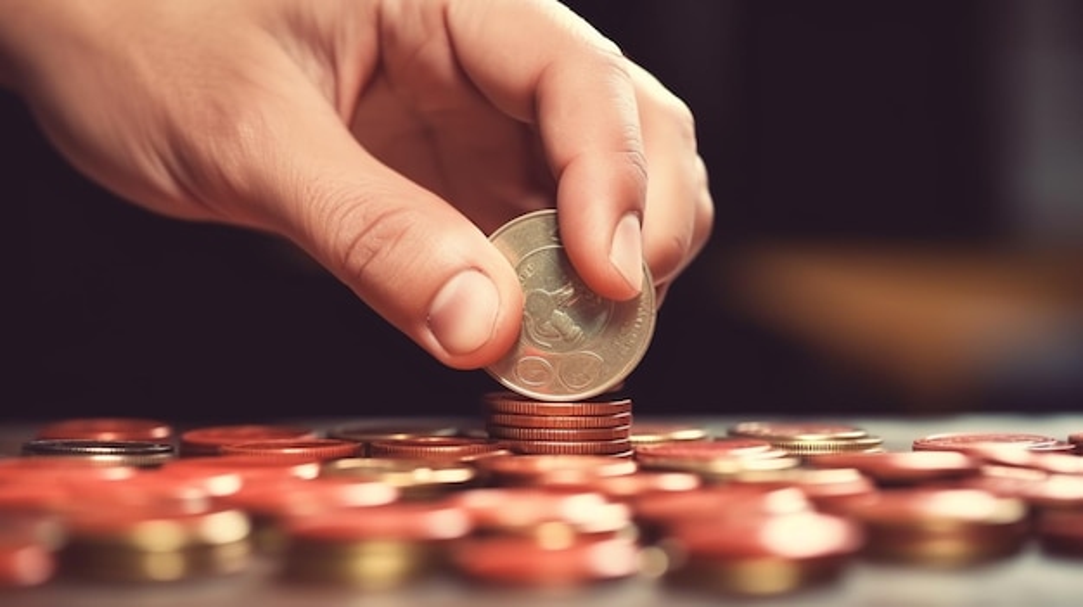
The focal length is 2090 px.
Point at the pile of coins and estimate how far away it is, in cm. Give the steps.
Position in the image: (559, 426)
Edges: (485, 419), (630, 431)
Apparent span = √((630 - 485)² + (431 - 419)²) = 145 px
True span ≈ 2.3 cm
Distance = focal length × true span / apparent span = 2090 × 2.3 / 145 = 33.2 cm
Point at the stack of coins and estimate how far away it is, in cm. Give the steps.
Position in the image: (808, 436)
Edges: (727, 431), (883, 441)
Apparent span = √((883 - 727)² + (441 - 431)²) = 156 px
True span ≈ 2.6 cm
Distance = focal length × true span / apparent span = 2090 × 2.6 / 156 = 34.8 cm
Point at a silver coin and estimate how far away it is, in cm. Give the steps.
Position in the image: (566, 320)
Edges: (519, 217), (601, 393)
Apparent span = √((601 - 519)² + (393 - 217)²) = 194 px
True span ≈ 3.1 cm
Distance = focal length × true span / apparent span = 2090 × 3.1 / 194 = 33.4 cm
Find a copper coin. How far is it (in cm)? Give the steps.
Position in the image: (942, 526)
Edges: (846, 514), (1028, 528)
Apparent span = √((1028 - 846)² + (528 - 514)²) = 183 px
True span ≈ 2.2 cm
Distance = focal length × true span / apparent span = 2090 × 2.2 / 183 = 25.1 cm
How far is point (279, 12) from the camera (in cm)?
34.4
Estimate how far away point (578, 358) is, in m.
0.333
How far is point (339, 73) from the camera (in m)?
0.358
